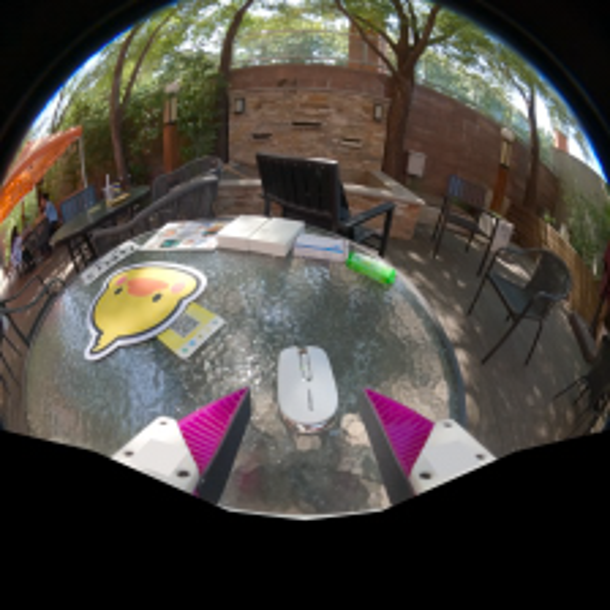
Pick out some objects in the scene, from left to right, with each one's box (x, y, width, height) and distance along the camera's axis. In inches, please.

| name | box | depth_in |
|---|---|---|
| yellow duck mouse pad | [84, 261, 123, 98] | 12.5 |
| black outdoor chair | [90, 174, 128, 82] | 30.5 |
| black outdoor chair | [152, 155, 71, 47] | 64.6 |
| yellow card | [158, 302, 65, 57] | 11.3 |
| white box | [218, 215, 52, 36] | 17.5 |
| white box | [248, 218, 57, 38] | 17.5 |
| black outdoor chair | [256, 152, 139, 104] | 35.2 |
| white computer mouse | [278, 346, 60, 87] | 9.1 |
| white box | [294, 234, 55, 27] | 17.5 |
| green bottle | [346, 253, 49, 30] | 16.3 |
| black outdoor chair | [430, 174, 68, 101] | 124.6 |

